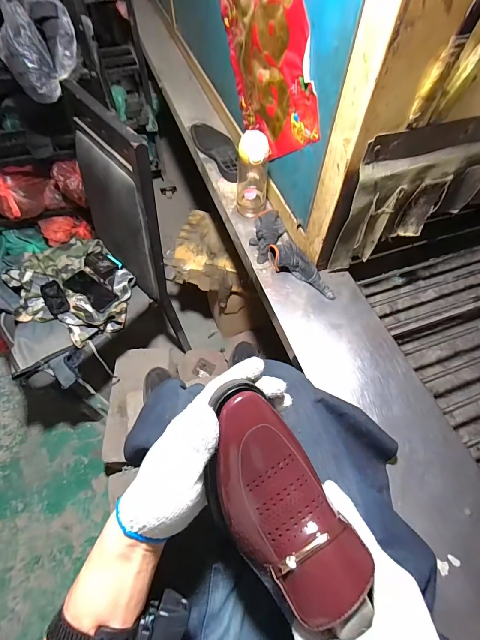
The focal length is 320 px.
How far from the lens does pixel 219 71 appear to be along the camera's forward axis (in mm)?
1168

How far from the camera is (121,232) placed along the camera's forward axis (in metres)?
0.897

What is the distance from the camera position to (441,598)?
44.8 cm

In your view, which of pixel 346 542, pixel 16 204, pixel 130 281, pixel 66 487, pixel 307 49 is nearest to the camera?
pixel 346 542

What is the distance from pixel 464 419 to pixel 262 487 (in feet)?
2.306

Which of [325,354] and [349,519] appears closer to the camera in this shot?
[349,519]

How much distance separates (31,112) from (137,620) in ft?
6.126

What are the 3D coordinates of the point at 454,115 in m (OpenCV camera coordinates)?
(0.336, -0.319, 0.499)

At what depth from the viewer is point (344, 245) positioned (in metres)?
0.683

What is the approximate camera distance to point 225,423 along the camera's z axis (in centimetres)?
27.4

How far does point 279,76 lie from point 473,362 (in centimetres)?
72.0

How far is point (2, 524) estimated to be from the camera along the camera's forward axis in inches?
42.19

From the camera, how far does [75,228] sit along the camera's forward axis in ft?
4.667

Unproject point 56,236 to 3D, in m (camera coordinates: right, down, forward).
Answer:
(-0.790, -0.359, 1.389)

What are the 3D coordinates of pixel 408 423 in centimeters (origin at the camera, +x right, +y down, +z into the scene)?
(31.0, 19.1, 58.0)

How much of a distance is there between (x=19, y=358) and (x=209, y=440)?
813 mm

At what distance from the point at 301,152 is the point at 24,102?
1.466m

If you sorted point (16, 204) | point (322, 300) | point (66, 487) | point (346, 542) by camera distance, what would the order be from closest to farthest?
1. point (346, 542)
2. point (322, 300)
3. point (66, 487)
4. point (16, 204)

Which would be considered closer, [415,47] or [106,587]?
[106,587]

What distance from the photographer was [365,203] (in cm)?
58.4

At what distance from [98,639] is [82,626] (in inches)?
0.70

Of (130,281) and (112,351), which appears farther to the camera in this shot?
(112,351)

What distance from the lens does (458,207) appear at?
705 mm
